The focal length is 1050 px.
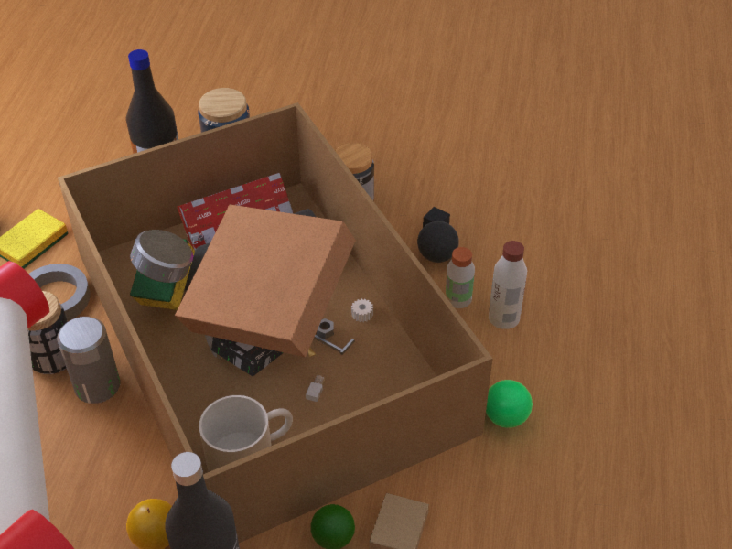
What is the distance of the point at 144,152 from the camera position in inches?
64.17

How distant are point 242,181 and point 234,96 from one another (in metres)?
0.14

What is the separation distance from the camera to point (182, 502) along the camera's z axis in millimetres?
1117

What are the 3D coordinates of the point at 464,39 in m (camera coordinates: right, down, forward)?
(0.199, -0.475, 2.130)

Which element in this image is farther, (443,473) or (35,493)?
(443,473)

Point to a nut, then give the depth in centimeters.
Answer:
[327,332], 157.5 centimeters

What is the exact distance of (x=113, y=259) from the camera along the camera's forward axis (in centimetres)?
170.4

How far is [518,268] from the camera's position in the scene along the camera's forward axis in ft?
4.98

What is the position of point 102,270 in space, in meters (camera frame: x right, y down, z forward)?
(-0.366, -0.006, 1.457)

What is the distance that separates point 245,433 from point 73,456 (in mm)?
238

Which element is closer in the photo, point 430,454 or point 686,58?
point 430,454

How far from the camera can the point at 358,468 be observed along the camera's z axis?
1374mm

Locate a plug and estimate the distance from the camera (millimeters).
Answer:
(315, 389), 1509 millimeters

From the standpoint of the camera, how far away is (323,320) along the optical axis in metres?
1.59

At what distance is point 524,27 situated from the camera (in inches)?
84.97

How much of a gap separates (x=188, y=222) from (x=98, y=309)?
0.20 m

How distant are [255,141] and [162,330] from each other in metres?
0.35

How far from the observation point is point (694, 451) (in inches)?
57.10

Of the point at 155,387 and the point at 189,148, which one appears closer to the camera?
the point at 155,387
